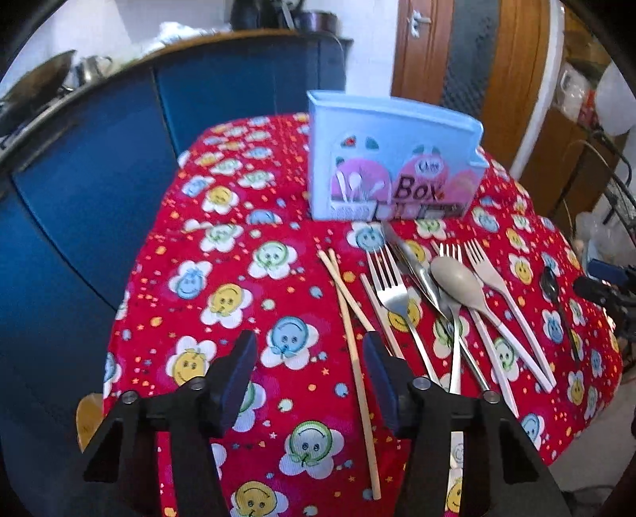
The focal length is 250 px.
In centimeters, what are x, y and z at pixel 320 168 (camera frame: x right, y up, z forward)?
(0.7, 8.8, 19.4)

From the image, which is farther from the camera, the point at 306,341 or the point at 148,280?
the point at 148,280

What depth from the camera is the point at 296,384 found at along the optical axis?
14.5 cm

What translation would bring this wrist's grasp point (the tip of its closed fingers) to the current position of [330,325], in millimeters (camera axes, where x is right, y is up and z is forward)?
(13, -2, 38)

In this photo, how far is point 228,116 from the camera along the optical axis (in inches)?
24.06

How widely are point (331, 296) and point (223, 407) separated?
0.12 m

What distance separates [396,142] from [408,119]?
22 mm

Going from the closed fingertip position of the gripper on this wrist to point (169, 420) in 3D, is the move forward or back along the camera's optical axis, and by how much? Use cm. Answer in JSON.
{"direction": "back", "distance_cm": 7.5}

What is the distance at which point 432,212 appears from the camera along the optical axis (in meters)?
0.23

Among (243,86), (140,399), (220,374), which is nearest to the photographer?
(140,399)

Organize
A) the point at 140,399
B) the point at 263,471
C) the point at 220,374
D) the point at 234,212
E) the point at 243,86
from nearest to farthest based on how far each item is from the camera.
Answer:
the point at 140,399
the point at 220,374
the point at 263,471
the point at 234,212
the point at 243,86

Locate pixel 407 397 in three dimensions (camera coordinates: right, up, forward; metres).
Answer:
(0.032, -0.043, 0.072)

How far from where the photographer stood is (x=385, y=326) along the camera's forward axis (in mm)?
164

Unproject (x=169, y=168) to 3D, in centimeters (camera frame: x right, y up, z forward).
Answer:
(-37.1, 27.0, 51.6)

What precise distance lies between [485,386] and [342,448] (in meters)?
0.11

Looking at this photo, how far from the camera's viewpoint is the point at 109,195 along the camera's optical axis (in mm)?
387

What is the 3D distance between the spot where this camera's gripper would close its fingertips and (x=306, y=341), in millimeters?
34

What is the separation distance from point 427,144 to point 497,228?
0.15 m

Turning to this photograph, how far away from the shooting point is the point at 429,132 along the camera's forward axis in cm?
16.0

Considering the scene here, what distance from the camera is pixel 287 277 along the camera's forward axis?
7.57 inches

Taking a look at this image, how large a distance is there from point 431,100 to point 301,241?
4.722 ft

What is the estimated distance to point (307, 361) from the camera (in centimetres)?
15.4

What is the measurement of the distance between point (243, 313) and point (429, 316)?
0.457ft

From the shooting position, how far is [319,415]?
0.435 ft

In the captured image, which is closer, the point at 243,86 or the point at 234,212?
the point at 234,212

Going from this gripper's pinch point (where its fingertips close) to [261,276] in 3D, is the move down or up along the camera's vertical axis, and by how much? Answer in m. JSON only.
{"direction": "up", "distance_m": 0.032}

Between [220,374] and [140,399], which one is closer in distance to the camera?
[140,399]
